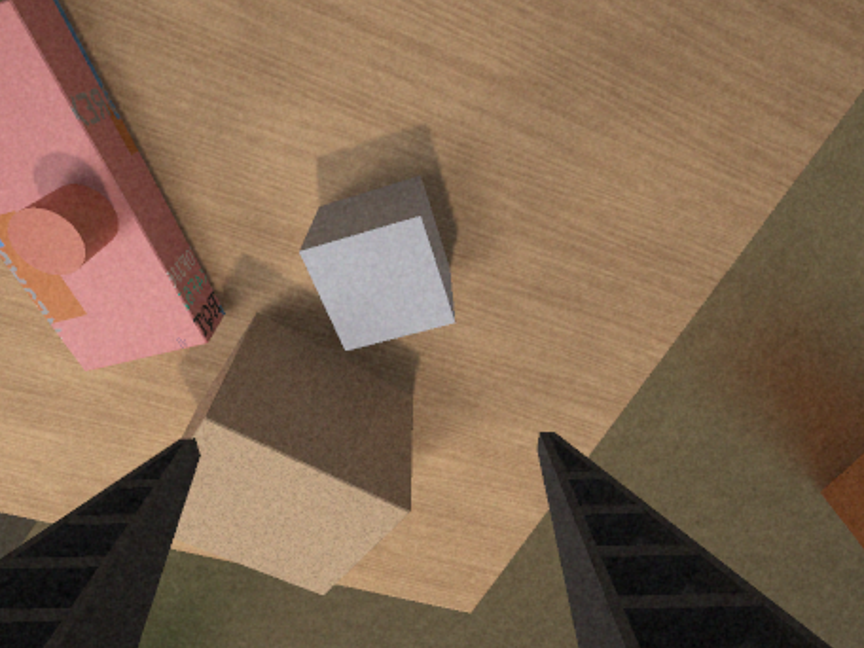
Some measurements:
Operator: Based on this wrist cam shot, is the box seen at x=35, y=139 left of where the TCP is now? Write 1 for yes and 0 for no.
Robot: 1
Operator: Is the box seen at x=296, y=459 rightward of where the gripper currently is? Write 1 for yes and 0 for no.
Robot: 0
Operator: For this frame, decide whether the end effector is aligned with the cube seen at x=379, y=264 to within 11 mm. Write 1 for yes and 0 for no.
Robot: 0
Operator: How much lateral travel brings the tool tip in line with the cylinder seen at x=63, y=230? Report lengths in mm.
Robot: 138 mm left, more or less.
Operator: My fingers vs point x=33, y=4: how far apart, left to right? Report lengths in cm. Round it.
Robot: Around 15 cm left.
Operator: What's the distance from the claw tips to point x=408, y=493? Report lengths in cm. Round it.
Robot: Close to 19 cm.
